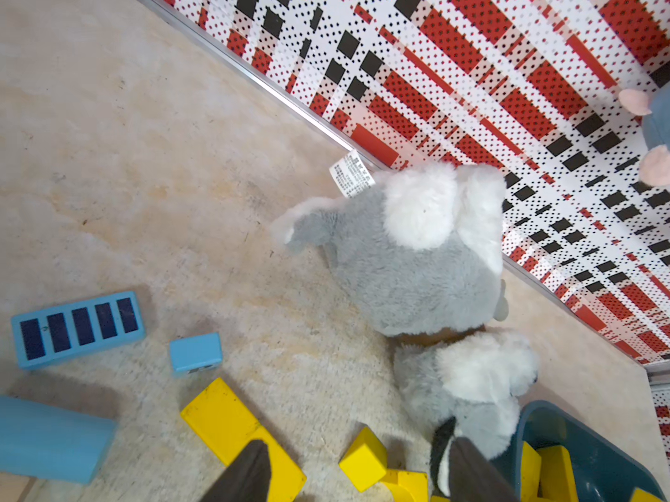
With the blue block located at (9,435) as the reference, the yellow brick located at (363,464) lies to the right in the picture.
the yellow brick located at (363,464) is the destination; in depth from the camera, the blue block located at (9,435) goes farther
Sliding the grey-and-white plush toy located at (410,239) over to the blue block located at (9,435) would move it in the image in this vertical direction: down.
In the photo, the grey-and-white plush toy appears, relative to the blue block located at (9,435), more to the right.
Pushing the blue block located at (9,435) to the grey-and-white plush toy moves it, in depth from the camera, farther
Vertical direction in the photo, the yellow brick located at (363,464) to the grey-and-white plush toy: up.
